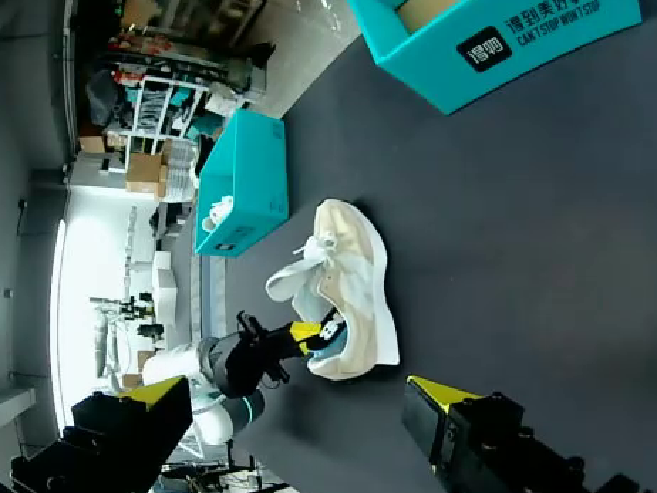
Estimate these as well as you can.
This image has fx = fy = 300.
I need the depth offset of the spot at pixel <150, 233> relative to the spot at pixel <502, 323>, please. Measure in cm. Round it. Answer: 380
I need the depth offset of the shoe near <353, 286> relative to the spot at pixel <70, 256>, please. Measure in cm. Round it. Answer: -305
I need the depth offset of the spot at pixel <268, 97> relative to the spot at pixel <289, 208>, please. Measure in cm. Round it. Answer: 226
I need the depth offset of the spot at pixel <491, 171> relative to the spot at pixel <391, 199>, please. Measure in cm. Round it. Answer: -13
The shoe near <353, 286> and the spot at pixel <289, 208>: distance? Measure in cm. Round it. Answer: 35
